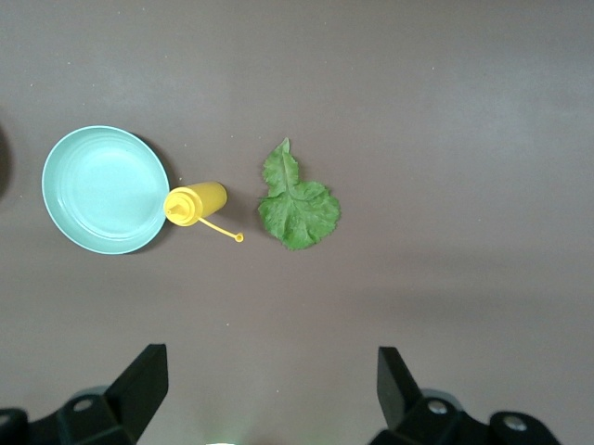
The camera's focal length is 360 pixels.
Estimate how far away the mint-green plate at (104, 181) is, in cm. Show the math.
Physical size ≈ 19.7 cm
Edges: (105, 126), (105, 253)
Size in the image = 253 - 126 = 127 px
Distance = focal length * physical size / size in the image = 360 * 19.7 / 127 = 55.8 cm
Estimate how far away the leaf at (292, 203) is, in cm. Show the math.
Physical size ≈ 14.5 cm
Edges: (263, 168), (322, 239)
Size in the image = sqrt((322 - 263)^2 + (239 - 168)^2) = 92 px
Distance = focal length * physical size / size in the image = 360 * 14.5 / 92 = 56.7 cm
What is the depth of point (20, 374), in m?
0.640
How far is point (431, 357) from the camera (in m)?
0.615
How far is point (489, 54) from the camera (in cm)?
52.2
